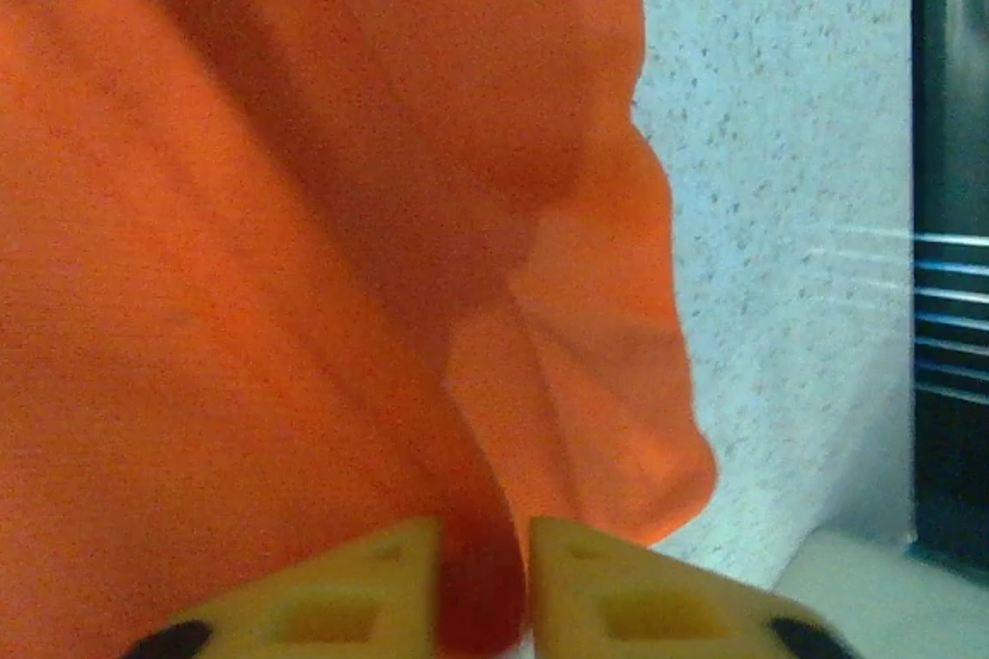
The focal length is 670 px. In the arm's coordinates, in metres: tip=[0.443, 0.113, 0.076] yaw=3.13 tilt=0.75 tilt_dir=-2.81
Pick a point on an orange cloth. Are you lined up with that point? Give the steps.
Orange cloth: at (298, 261)
Where the gripper would land if lowered vertically: (417, 507)
Gap right in the picture ≈ -0.009 m
Gap up in the picture ≈ 0.039 m
Picture right, in the arm's axes = (cos(yaw), sin(yaw)) = (cos(3.13), sin(3.13)) = (-1.000, 0.012)
Picture up, in the arm's axes = (-sin(yaw), cos(yaw)) = (-0.012, -1.000)
Move = gap right × picture right + gap up × picture up = -0.009 × (-1.000, 0.012) + 0.039 × (-0.012, -1.000) = (0.009, -0.039) m
Target = tip + move = (0.443, 0.113) + (0.009, -0.039) = (0.452, 0.074) m
Length of the move = √(0.009² + (-0.039)²) = 0.040 m
Lined up (within 0.02 m)? 0.040 ≥ 0.02, so no
